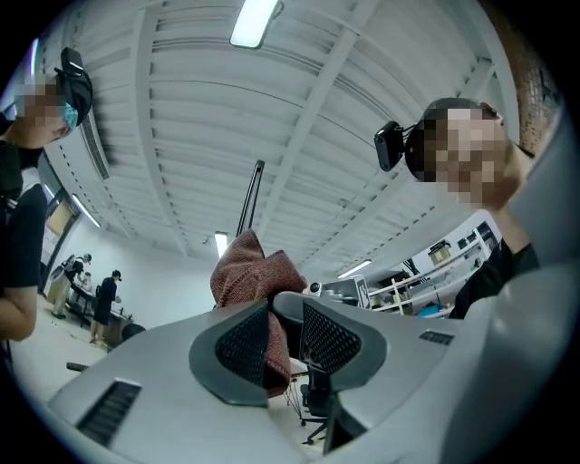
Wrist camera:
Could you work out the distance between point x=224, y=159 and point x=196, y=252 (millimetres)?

about 2822 millimetres

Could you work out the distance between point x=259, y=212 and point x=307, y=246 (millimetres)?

about 1378 millimetres

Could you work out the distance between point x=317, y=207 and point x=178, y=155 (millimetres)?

about 1950 millimetres

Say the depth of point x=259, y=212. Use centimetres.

about 205.8 centimetres

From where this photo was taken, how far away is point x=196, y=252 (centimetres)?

about 317.3 centimetres

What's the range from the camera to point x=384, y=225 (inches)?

about 93.2 inches

